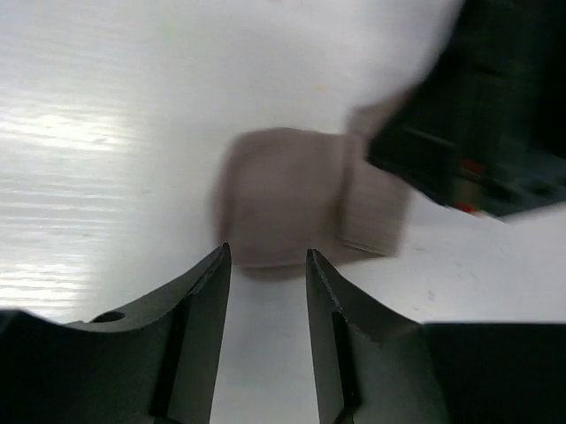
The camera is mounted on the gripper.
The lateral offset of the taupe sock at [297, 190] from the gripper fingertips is 1.5 centimetres right.
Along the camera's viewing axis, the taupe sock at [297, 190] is 21.3 centimetres out.
